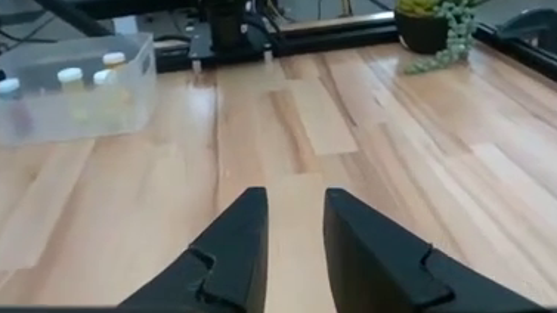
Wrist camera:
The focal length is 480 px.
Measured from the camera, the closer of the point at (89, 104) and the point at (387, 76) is the point at (89, 104).
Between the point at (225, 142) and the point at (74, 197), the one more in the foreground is the point at (74, 197).
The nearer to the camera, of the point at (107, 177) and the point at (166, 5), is the point at (107, 177).
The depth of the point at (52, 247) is 0.381 metres.
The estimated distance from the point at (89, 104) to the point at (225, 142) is 0.162 metres.
